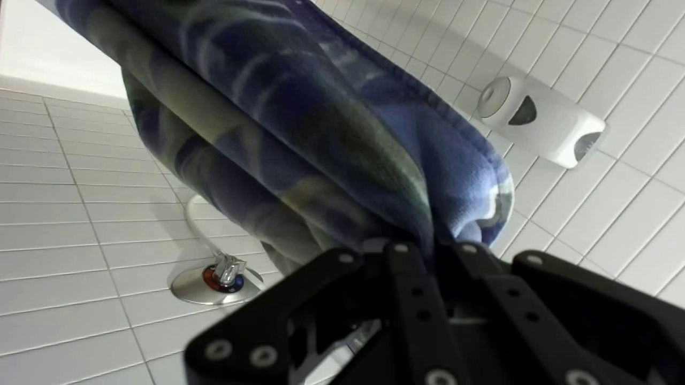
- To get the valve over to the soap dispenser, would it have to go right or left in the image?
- right
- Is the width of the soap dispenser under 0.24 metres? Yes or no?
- yes
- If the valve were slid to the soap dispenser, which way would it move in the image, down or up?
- up
